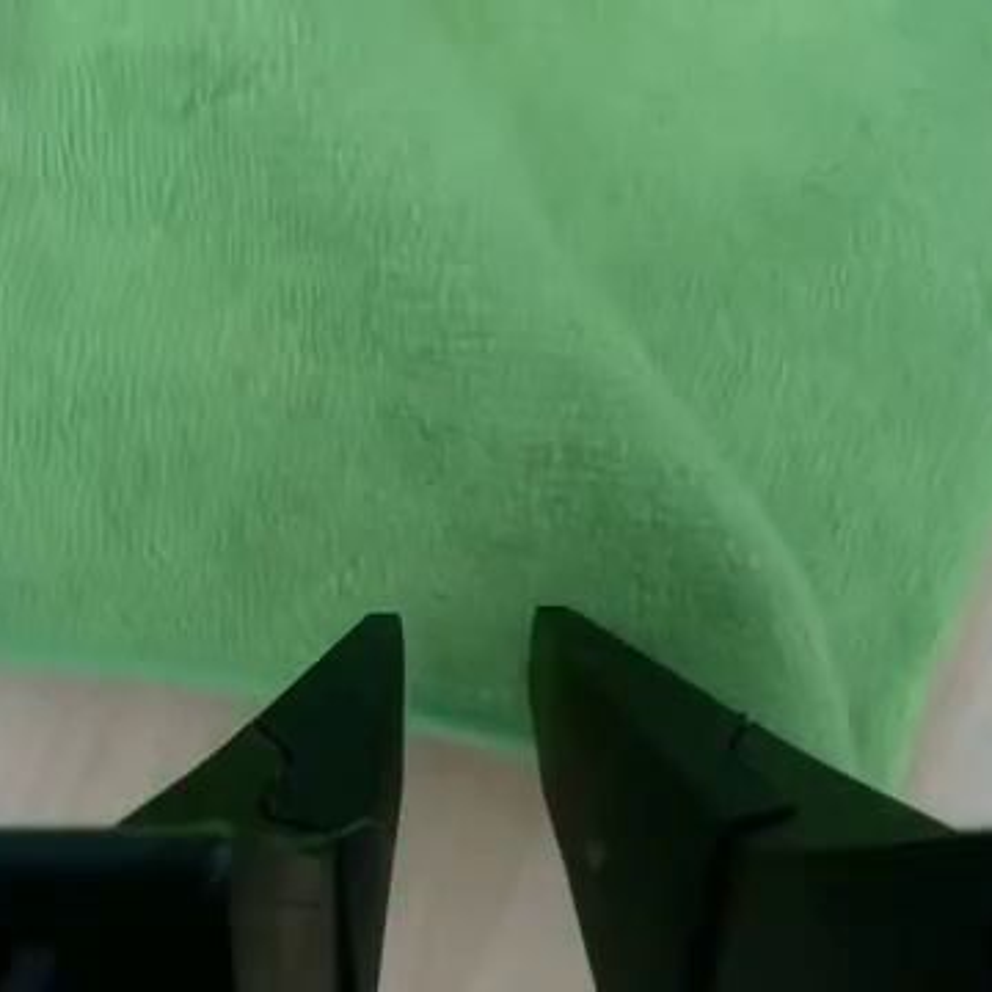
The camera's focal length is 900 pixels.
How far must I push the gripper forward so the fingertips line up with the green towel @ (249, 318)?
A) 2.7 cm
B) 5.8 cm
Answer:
A) 2.7 cm
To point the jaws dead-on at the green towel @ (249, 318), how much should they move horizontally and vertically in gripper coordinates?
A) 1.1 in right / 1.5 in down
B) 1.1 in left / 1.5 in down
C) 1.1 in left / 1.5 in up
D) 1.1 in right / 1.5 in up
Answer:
C) 1.1 in left / 1.5 in up
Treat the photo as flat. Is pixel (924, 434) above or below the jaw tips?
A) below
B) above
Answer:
B) above
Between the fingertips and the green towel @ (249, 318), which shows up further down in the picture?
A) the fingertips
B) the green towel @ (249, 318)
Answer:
A) the fingertips
